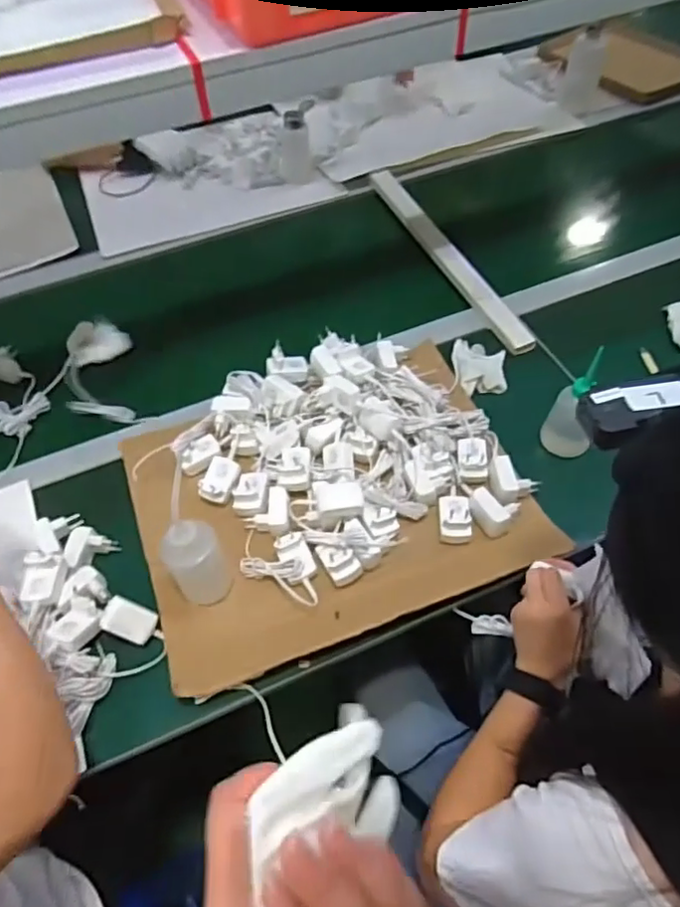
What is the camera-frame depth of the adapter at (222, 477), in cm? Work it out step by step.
Edge pixels: (229, 457), (208, 502)
Real size across the view ~ 6.7 cm
Size in pixels = sqrt((229 - 208)**2 + (502 - 457)**2) = 50 px
Focal length ~ 620 px
Distance from the camera = focal length * real size / size in pixels = 620 * 6.7 / 50 = 83.1 cm
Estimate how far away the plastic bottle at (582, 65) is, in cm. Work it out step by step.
Edge pixels: (598, 25), (571, 114)
Real size across the view ~ 21.1 cm
Size in pixels = sqrt((598 - 571)**2 + (114 - 25)**2) = 93 px
Distance from the camera = focal length * real size / size in pixels = 620 * 21.1 / 93 = 140.7 cm
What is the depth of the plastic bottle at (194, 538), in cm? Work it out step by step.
Edge pixels: (174, 466), (229, 591)
Real size across the view ~ 15.3 cm
Size in pixels = sqrt((229 - 174)**2 + (591 - 466)**2) = 137 px
Distance from the camera = focal length * real size / size in pixels = 620 * 15.3 / 137 = 69.2 cm
